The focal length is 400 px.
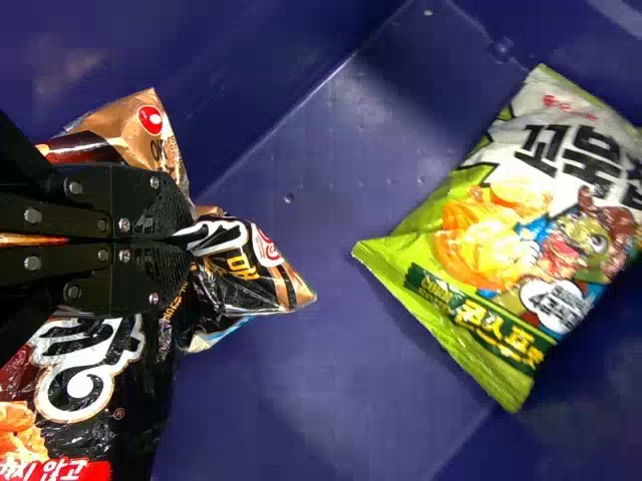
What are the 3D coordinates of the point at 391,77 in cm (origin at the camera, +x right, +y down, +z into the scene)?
(5.1, -12.4, 30.5)

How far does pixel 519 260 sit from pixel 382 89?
0.161 meters

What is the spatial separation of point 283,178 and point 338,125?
59 millimetres

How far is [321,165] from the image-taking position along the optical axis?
298mm

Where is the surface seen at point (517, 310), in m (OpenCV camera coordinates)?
(0.118, 0.045, 0.243)

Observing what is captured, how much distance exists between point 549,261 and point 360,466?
7.28 inches

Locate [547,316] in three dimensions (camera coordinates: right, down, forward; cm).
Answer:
(13.5, 4.8, 23.9)

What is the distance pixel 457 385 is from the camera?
276 millimetres

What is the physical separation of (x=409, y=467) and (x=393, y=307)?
109mm

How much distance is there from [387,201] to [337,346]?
11.2 centimetres

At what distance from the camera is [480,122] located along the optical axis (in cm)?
29.8

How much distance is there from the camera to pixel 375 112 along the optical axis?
302 millimetres

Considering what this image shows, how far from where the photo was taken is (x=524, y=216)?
0.811 ft

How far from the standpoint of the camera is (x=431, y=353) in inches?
11.02

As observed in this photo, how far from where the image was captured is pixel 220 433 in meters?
0.276

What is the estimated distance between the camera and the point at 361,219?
11.53 inches

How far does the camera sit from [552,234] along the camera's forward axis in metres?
0.242

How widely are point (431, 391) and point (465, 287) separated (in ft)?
0.269
